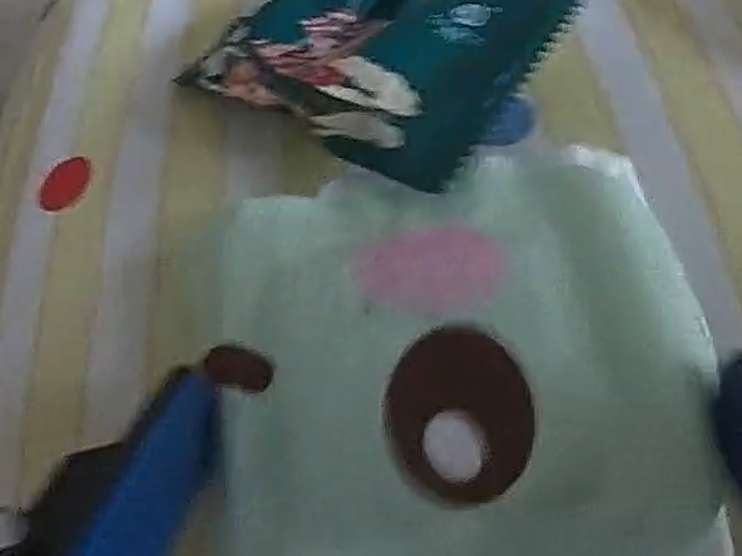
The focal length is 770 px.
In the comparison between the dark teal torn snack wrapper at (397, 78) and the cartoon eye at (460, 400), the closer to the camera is the cartoon eye.
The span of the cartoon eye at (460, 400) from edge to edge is 2.2 centimetres.
